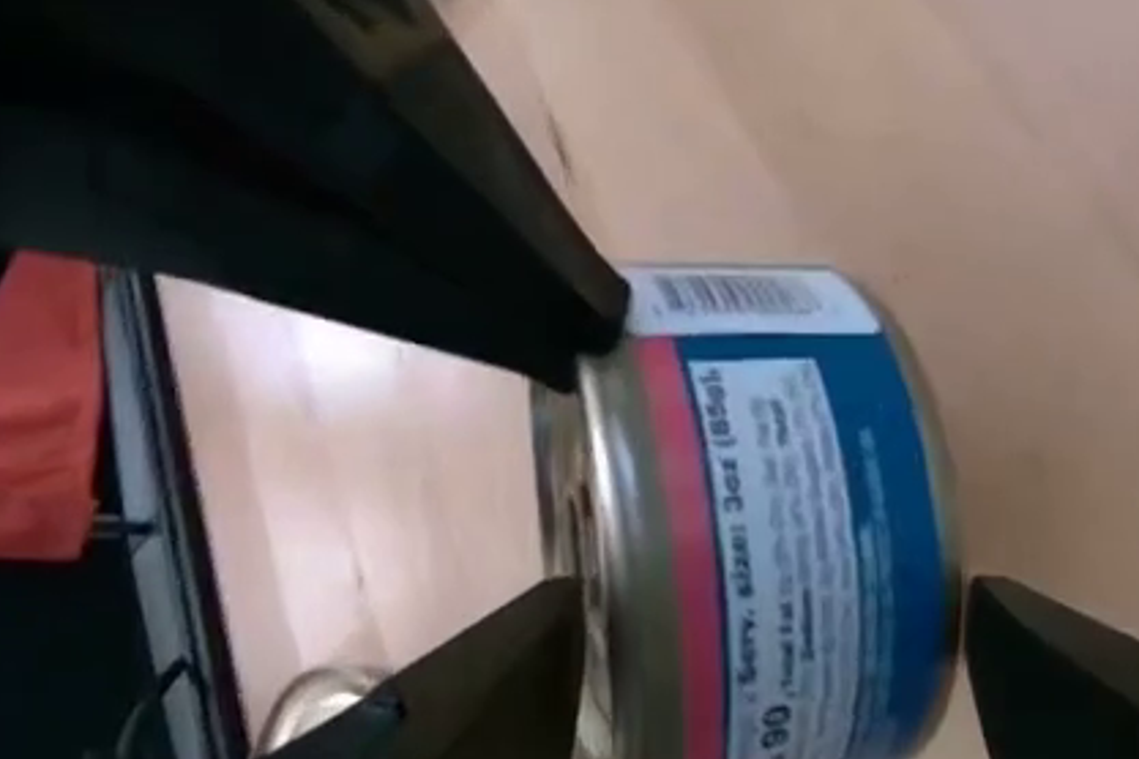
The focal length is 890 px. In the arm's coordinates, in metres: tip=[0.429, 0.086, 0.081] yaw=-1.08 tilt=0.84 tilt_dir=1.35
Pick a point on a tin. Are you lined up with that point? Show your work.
Tin: at (766, 563)
Where the gripper would land if lowered straight down: (776, 617)
Offset right in the picture ≈ 0.006 m
Offset up in the picture ≈ 0.006 m
Picture right, in the arm's axes = (cos(yaw), sin(yaw)) = (cos(-1.08), sin(-1.08)) = (0.471, -0.882)
Picture up, in the arm's axes = (-sin(yaw), cos(yaw)) = (0.882, 0.471)
Move = offset right × picture right + offset up × picture up = 0.006 × (0.471, -0.882) + 0.006 × (0.882, 0.471) = (0.008, -0.002) m
New position = tip + move = (0.429, 0.086) + (0.008, -0.002) = (0.437, 0.084) m
Length of the move = √(0.008² + (-0.002)²) = 0.008 m
Lined up (within 0.02 m)? 0.008 < 0.02, so yes
